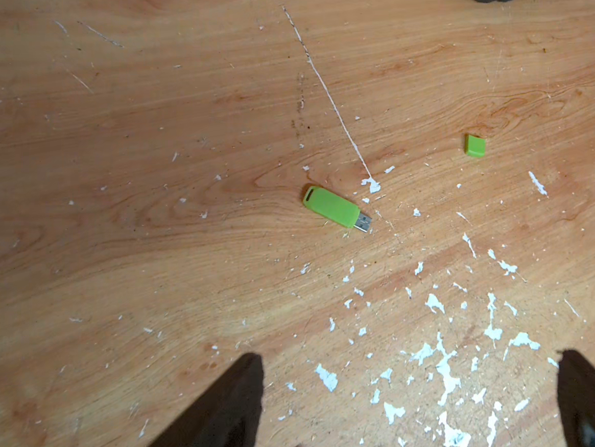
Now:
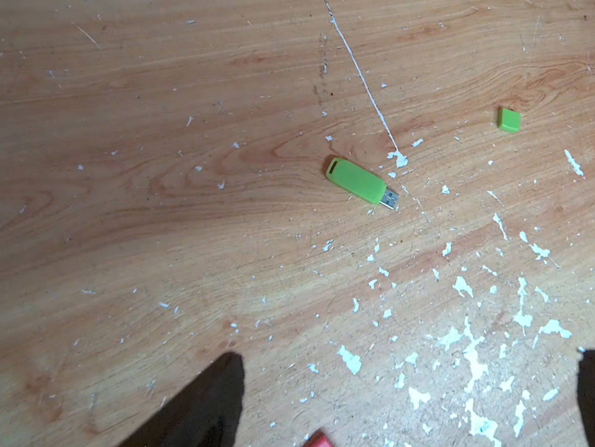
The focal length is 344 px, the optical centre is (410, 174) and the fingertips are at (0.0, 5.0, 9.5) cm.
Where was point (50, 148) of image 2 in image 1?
[43, 185]
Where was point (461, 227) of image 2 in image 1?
[432, 247]
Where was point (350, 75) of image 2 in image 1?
[326, 110]
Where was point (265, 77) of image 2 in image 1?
[246, 114]
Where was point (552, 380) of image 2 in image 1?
[523, 391]
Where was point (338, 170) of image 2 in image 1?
[314, 197]
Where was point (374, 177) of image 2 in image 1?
[349, 203]
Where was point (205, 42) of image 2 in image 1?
[190, 84]
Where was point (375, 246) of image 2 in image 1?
[350, 268]
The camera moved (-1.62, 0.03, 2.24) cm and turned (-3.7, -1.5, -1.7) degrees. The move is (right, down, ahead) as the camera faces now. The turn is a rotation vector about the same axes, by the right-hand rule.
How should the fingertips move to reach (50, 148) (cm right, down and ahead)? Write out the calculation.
Match in image 1: (43, 185)
Lens distortion: small, but non-square pixels can throw off triangulation
Depth by eye ~ 20.4 cm
Right of the camera ~ -21.5 cm
Down from the camera ~ -1.5 cm
From the fingertips = (right, down, depth) - fingertips = (-21.5, -1.5, 20.4) - (0.0, 5.0, 9.5) = (-21.5, -6.5, 10.9) cm
Between the fingers? no
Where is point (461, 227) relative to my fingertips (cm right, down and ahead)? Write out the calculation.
Match in image 1: (432, 247)
Lens distortion: small
With the camera's turn undone = (432, 247) rotated by (3.7, 1.5, 1.7) degrees = (439, 225)
Shift in x = 439 - 461 = -22 px
Pixels from centre = 439 - 410 = 29 px
Depth = (focal length * move right - pixels from centre * move ahead) / shift = (344 * (-1.62) - 29 * 2.24) / (-22) = (-557.28 - 64.96) / (-22) = -622.24 / (-22) = 28.3 cm
Right of the camera ~ 4.2 cm
Down from the camera ~ 4.0 cm
From the fingertips = (right, down, depth) - fingertips = (4.2, 4.0, 28.3) - (0.0, 5.0, 9.5) = (4.2, -1.0, 18.8) cm
Between the fingers? no
